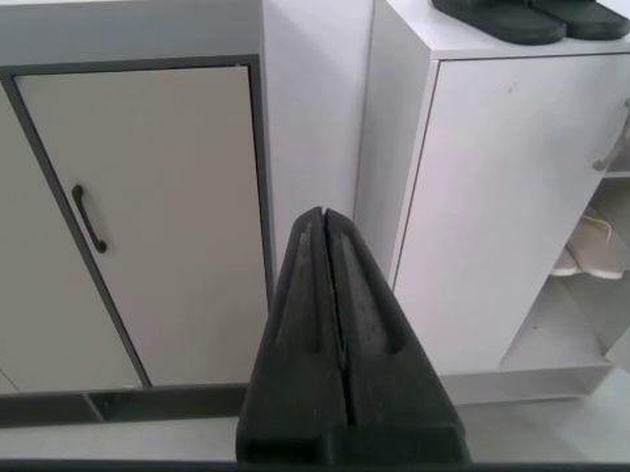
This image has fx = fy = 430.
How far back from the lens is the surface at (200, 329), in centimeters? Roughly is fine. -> Roughly 75 cm from the viewpoint.
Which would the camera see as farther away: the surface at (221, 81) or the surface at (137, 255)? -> That would be the surface at (137, 255).
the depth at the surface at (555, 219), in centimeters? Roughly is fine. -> The camera is 66 cm from the surface at (555, 219).
